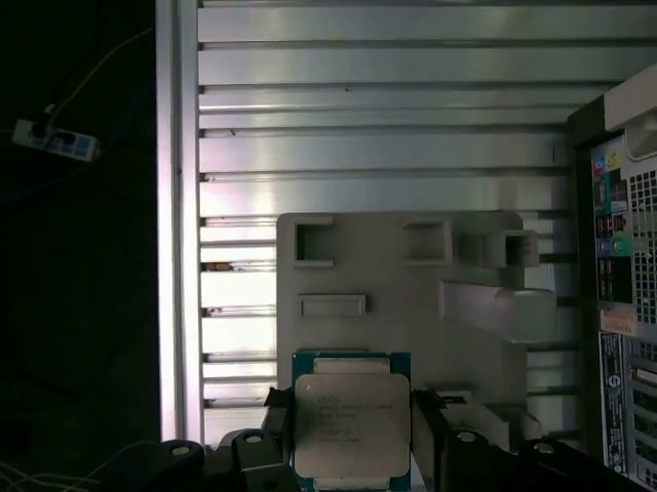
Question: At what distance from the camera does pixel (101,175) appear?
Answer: Depth: 114.8 cm.

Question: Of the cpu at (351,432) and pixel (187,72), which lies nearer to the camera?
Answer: Pretty sure it's the cpu at (351,432).

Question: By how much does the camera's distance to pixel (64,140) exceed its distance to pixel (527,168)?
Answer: About 77.0 cm.

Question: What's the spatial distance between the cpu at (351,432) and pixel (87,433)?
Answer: About 129.1 cm, straight-line.

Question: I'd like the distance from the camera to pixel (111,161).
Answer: Pixel (111,161) sits about 115.1 cm away.

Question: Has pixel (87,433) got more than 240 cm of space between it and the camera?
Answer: Nope

